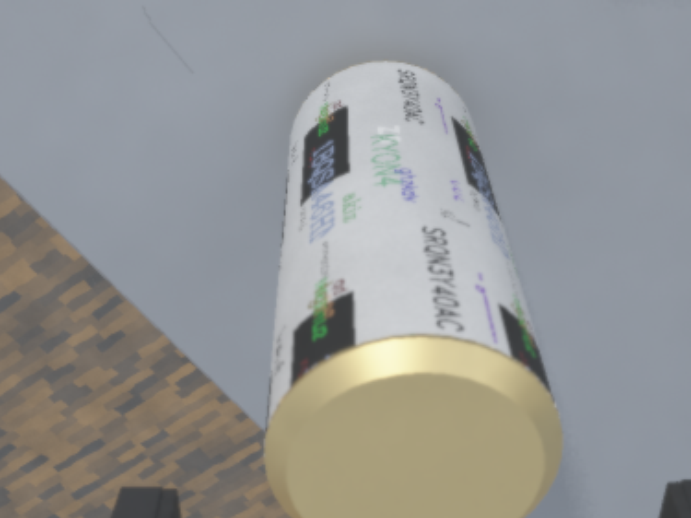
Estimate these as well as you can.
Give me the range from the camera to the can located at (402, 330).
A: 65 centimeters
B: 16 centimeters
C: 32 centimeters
B: 16 centimeters

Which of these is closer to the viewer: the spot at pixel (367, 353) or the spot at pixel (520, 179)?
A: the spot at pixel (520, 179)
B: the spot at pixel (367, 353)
B: the spot at pixel (367, 353)

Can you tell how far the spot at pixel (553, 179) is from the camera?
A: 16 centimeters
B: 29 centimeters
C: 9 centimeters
B: 29 centimeters

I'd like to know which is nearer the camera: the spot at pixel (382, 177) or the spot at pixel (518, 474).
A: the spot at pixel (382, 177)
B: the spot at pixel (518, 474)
B: the spot at pixel (518, 474)

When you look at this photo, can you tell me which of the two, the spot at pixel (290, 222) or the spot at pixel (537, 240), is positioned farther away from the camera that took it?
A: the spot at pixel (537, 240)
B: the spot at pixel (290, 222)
A: the spot at pixel (537, 240)

